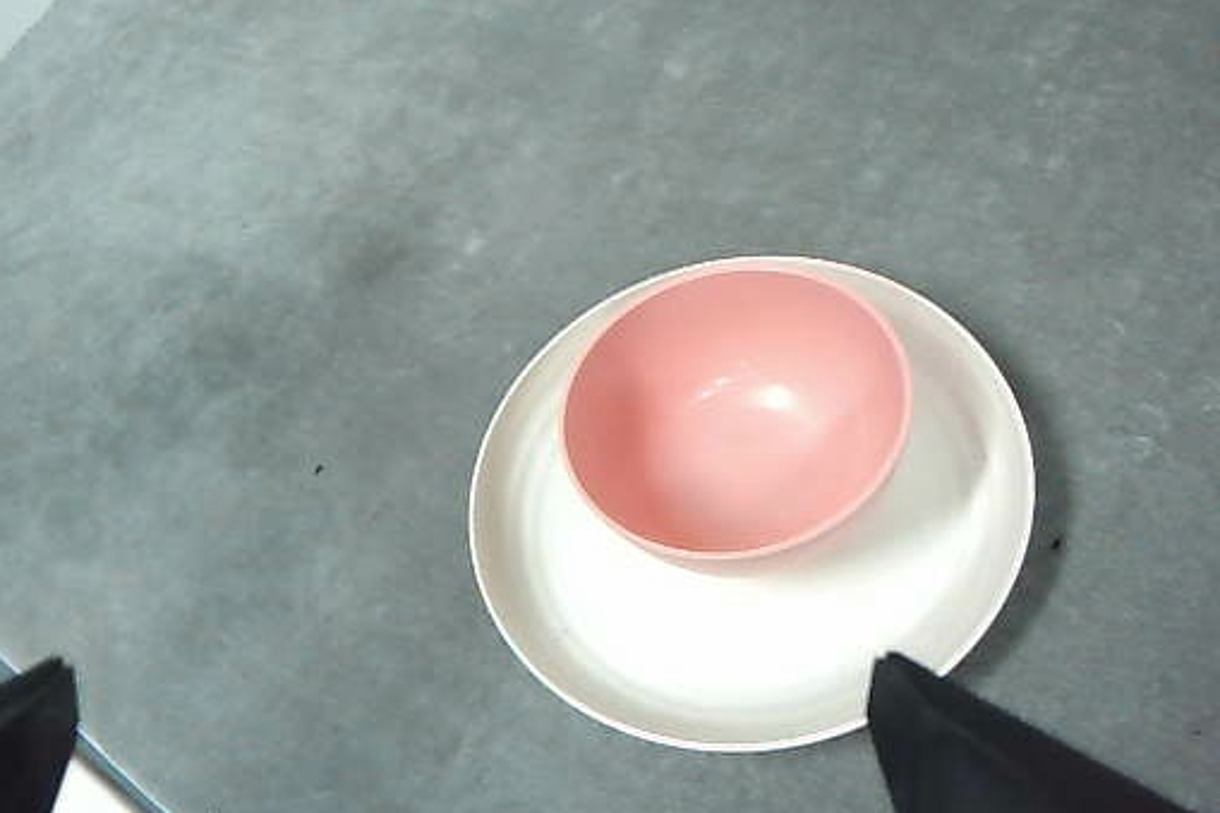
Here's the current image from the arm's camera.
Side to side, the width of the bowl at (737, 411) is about 119 mm.
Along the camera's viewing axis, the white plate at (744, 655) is 384 mm out.
